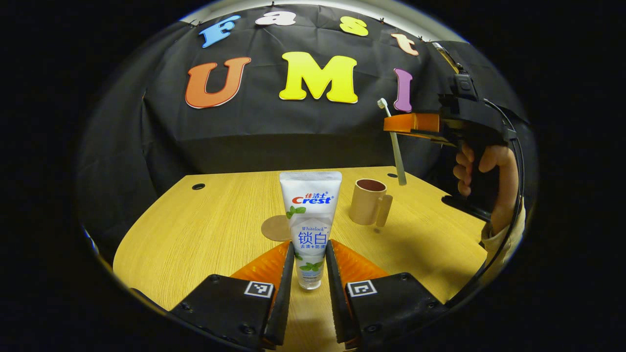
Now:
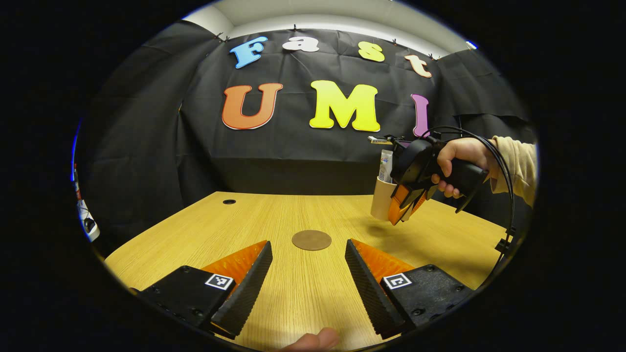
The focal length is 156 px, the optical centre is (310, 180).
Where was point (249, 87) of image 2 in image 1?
[214, 64]
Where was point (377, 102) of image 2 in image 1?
[356, 74]
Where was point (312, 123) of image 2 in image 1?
[282, 95]
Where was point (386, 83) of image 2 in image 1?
[367, 56]
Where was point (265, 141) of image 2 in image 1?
[231, 118]
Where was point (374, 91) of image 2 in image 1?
[353, 62]
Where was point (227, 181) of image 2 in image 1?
[195, 163]
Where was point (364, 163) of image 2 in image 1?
[340, 135]
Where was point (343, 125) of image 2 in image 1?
[317, 96]
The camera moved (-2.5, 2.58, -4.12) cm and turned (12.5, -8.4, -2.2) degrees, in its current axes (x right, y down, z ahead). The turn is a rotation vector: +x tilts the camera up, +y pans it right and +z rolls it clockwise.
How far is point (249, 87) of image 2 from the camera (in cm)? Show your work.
Match in image 1: (214, 64)
Lens distortion: too large to triangulate
Depth ≈ 60.0 cm
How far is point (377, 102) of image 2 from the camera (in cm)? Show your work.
Match in image 1: (356, 74)
Lens distortion: too large to triangulate
Depth ≈ 66.5 cm
